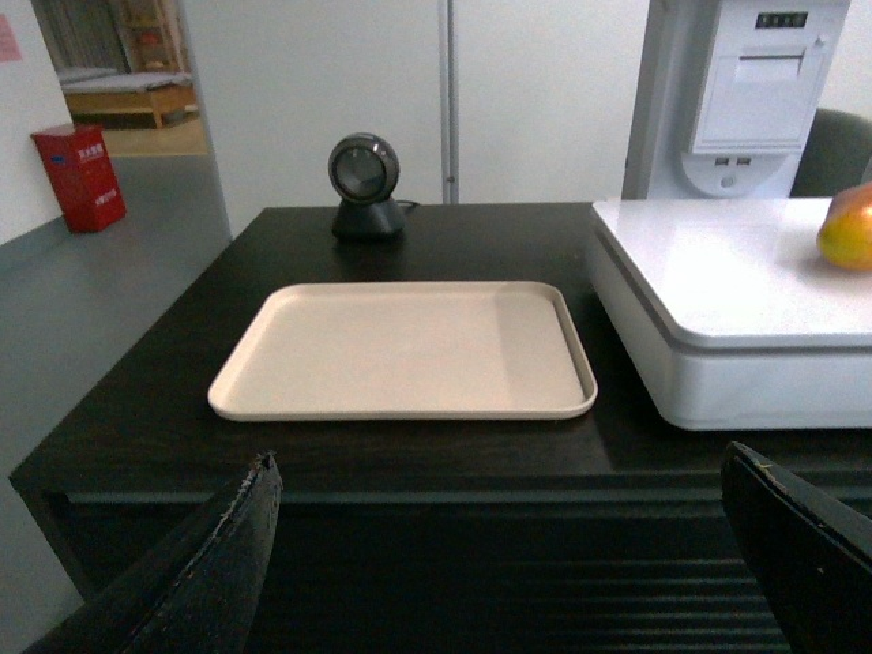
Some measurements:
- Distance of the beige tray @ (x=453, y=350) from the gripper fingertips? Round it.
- 39cm.
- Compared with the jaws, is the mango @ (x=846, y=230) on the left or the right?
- Right.
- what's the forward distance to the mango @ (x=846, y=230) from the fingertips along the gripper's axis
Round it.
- 30cm.
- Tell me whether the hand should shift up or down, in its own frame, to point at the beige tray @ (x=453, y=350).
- Down.
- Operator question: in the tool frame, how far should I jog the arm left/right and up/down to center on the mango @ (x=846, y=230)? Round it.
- Right: 27cm / down: 6cm.
